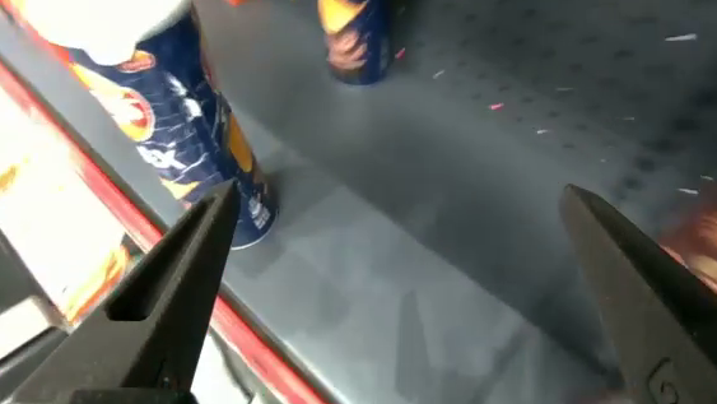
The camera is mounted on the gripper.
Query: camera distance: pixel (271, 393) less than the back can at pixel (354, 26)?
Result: Yep
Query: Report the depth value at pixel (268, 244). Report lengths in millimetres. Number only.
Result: 355
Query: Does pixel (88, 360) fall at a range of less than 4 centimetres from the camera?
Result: Nope
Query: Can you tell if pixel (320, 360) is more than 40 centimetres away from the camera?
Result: Nope
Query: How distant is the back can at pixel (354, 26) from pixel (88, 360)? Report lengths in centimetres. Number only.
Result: 38.7
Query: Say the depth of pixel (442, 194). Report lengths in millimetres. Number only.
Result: 367
